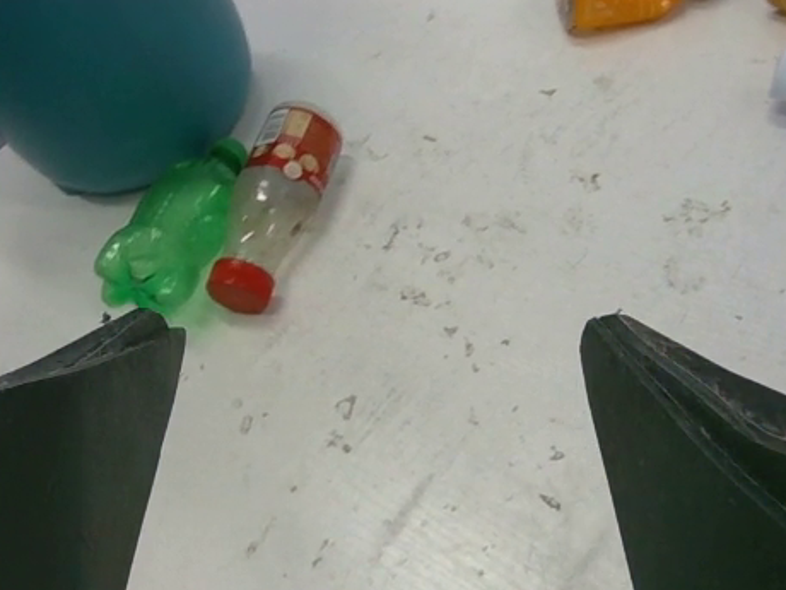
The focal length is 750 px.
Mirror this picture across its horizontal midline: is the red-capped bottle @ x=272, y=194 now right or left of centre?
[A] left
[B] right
[A] left
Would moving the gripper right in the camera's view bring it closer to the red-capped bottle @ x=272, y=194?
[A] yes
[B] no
[B] no
